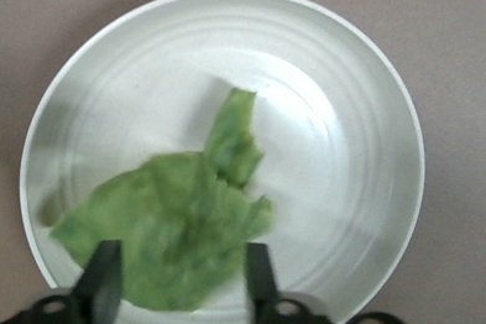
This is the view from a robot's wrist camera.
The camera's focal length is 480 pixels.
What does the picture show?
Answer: A blurry view from above of a green leaf, likely lettuce, on a pale round plate, with a gripper's dark fingers at the bottom edge.
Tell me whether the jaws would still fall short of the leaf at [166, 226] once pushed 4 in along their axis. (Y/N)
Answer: N
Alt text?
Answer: A torn, leafy green piece lies on a round, pale plate between two dark gripper fingers.
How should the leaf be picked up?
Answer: Gently, with a light pinch to avoid tearing it.
